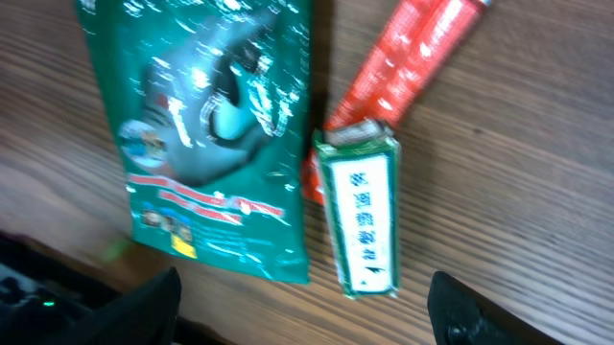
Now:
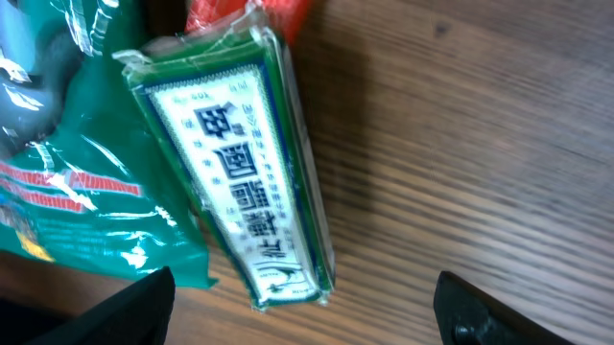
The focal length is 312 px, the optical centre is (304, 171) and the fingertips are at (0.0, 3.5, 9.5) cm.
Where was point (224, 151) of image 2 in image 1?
[358, 195]
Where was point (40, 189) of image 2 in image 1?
[211, 207]
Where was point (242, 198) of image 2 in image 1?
[360, 221]
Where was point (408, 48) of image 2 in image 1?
[457, 140]
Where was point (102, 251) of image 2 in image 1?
[238, 252]
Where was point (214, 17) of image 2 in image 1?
[352, 121]
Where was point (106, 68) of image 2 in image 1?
[283, 143]
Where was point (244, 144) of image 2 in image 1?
[369, 192]
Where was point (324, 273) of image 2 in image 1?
[397, 275]
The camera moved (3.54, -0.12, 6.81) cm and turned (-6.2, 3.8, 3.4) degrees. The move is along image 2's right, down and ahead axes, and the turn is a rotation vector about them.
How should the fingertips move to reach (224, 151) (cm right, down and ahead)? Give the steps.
Match in image 1: (358, 195)
Lens distortion: small
Without the rotation = (358, 195) rotated by (6.2, -3.8, -3.4) degrees = (337, 159)
Disparity in x = 337 - 224 = 113 px
Pixels from centre = 337 - 304 = 33 px
Depth = (focal length * move right - pixels from centre * move ahead) / disparity = (312 * 3.54 - 33 * 6.81) / 113 = (1104.48 - 224.73) / 113 = 879.75 / 113 = 7.8 cm
Right of the camera = (x - centre x) * depth / focal length = (224 - 304) * 7.8 / 312 = -2.0 cm
Down from the camera = (y - centre y) * depth / focal length = (151 - 171) * 7.8 / 312 = -0.5 cm
Offset = (right, down, depth) - fingertips = (-2.0, -0.5, 7.8) - (0.0, 3.5, 9.5) = (-2.0, -4.0, -1.7) cm
Between the fingers? no
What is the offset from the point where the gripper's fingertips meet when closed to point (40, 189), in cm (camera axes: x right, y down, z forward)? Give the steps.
Match in image 1: (211, 207)
Lens distortion: small
Without the rotation = (211, 207) rotated by (6.2, -3.8, -3.4) degrees = (190, 180)
Disparity in x = 190 - 40 = 150 px
Pixels from centre = 190 - 304 = -114 px
Depth = (focal length * move right - pixels from centre * move ahead) / disparity = (312 * 3.54 - (-114) * 6.81) / 150 = (1104.48 - (-776.34)) / 150 = 1880.82 / 150 = 12.5 cm
Right of the camera = (x - centre x) * depth / focal length = (40 - 304) * 12.5 / 312 = -10.6 cm
Down from the camera = (y - centre y) * depth / focal length = (189 - 171) * 12.5 / 312 = 0.7 cm
Offset = (right, down, depth) - fingertips = (-10.6, 0.7, 12.5) - (0.0, 3.5, 9.5) = (-10.6, -2.8, 3.0) cm
Between the fingers? no
